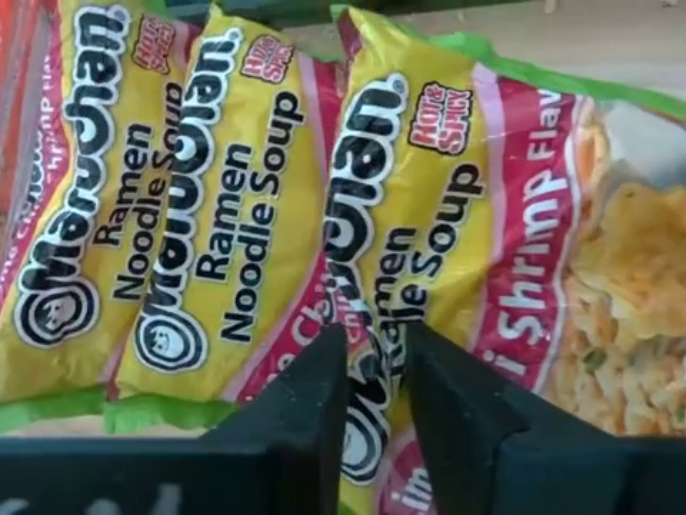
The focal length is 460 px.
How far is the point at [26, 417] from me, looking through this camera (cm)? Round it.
13cm or so.

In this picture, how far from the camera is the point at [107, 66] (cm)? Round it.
I'd estimate 12cm.

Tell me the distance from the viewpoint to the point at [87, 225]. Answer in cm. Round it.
The point at [87, 225] sits about 13cm away.

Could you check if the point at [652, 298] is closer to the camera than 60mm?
No.

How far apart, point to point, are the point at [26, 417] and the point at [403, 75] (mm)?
Around 137mm, point to point.

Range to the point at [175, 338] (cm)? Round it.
Looks like 12cm.

